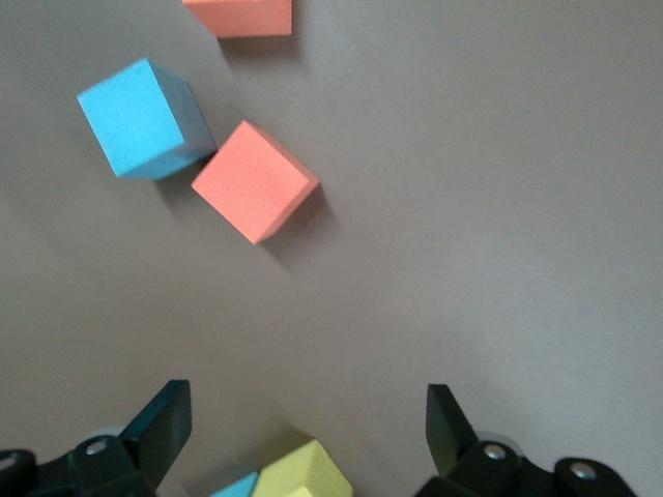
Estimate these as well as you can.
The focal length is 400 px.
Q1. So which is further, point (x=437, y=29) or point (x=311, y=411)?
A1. The farther one is point (x=311, y=411).

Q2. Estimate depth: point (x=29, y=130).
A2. Point (x=29, y=130) sits about 346 millimetres away.

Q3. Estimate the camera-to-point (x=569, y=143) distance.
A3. 307 millimetres, roughly.

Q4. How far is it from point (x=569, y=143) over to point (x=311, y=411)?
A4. Roughly 309 millimetres.

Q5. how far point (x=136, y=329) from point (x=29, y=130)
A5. Roughly 197 millimetres in a straight line.

